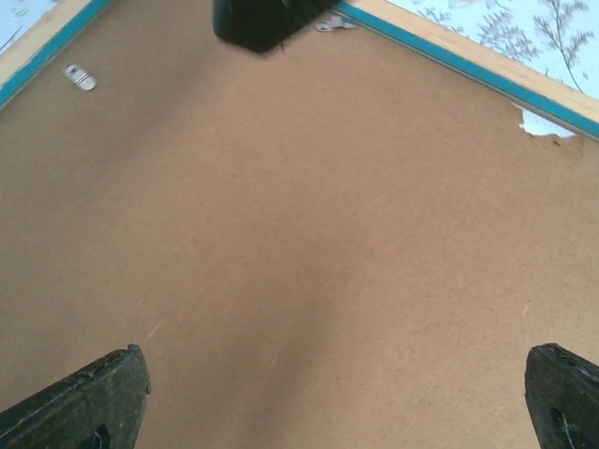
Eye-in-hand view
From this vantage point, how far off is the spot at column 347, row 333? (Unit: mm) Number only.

180

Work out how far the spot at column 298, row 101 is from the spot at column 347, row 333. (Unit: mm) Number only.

124

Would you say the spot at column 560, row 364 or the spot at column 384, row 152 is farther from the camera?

spot at column 384, row 152

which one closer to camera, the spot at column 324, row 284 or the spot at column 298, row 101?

spot at column 324, row 284

